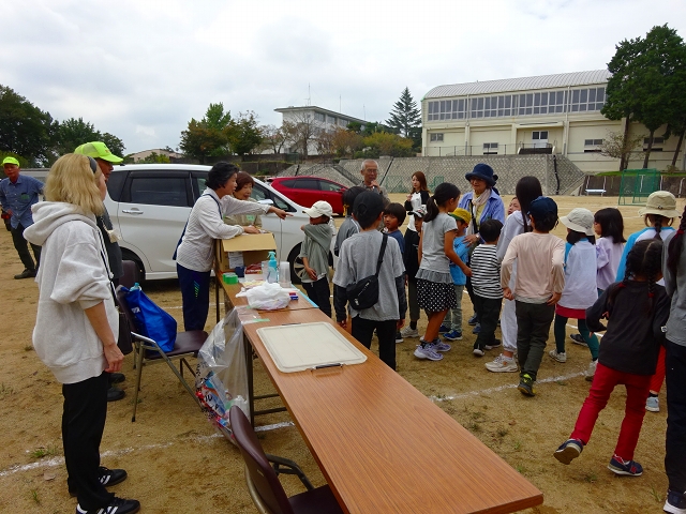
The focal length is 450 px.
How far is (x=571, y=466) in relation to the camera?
108 inches

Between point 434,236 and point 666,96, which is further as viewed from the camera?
point 666,96

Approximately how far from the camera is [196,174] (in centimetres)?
641

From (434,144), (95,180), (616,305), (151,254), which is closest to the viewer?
(95,180)

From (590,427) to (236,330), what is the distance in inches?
85.9

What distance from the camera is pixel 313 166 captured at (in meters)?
42.4

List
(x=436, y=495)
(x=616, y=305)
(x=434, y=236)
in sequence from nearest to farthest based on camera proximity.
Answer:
1. (x=436, y=495)
2. (x=616, y=305)
3. (x=434, y=236)

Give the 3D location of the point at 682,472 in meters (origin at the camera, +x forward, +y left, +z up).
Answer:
(2.29, -1.72, -1.10)

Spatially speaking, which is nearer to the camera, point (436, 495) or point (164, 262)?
point (436, 495)

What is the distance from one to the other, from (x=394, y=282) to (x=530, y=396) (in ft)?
5.21

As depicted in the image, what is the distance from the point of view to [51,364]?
6.56 feet

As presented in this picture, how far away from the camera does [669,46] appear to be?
126ft

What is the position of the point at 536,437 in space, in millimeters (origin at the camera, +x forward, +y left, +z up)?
(3035, -1302, -1216)

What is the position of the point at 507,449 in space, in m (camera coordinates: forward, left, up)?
(2.90, -1.06, -1.24)

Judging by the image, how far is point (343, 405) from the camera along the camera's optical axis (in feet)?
5.67

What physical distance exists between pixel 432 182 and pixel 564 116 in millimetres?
17005

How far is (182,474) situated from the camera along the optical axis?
8.64ft

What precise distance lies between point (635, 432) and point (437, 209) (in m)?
2.25

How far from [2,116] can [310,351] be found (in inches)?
2113

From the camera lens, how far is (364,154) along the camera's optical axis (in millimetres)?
46094

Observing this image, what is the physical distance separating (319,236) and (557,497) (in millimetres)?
2668

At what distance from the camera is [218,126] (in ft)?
181
